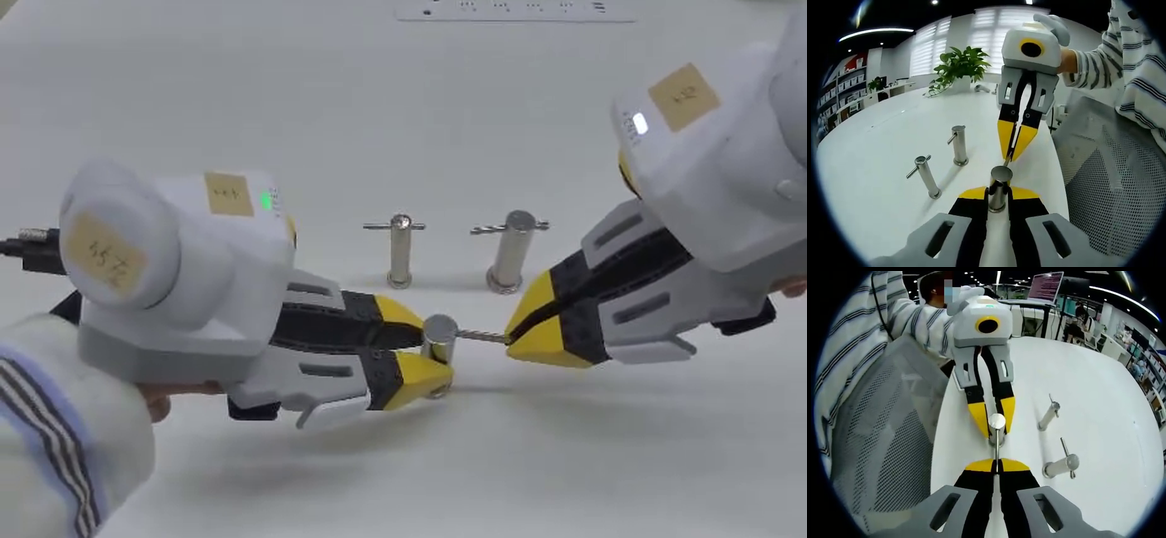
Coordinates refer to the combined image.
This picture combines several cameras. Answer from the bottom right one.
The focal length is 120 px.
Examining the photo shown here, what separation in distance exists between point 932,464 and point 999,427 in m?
0.130

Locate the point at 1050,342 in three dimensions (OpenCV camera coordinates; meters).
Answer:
(0.255, -0.291, 0.430)

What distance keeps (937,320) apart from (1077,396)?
354mm

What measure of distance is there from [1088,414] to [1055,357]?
0.756 ft

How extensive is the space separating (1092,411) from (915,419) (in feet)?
1.273

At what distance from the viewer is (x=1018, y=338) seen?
42.7cm

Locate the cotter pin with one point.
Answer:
(996, 448)

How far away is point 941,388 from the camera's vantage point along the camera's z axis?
26.2 cm

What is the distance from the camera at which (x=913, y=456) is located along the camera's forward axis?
16.0cm

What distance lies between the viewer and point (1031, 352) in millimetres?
357

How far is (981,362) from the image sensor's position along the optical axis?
0.316 metres

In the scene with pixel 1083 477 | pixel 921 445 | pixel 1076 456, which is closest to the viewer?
pixel 1076 456

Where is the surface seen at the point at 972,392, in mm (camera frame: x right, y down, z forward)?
(-27, -18, 143)

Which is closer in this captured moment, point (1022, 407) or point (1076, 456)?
point (1076, 456)

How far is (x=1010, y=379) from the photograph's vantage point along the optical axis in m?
0.158

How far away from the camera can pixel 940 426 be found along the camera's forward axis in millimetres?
197

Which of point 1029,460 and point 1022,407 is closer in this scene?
point 1029,460

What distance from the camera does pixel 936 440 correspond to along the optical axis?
0.181m
